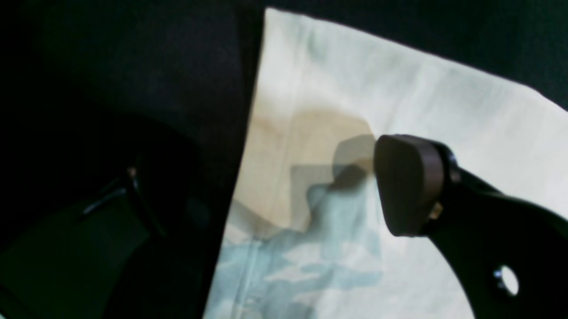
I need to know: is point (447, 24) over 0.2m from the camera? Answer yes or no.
no
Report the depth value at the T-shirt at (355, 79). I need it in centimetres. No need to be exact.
Roughly 12cm.
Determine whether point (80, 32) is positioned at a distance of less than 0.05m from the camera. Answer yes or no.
no
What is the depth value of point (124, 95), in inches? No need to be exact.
It's 5in away.
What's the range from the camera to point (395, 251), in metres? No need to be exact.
0.13m or so.
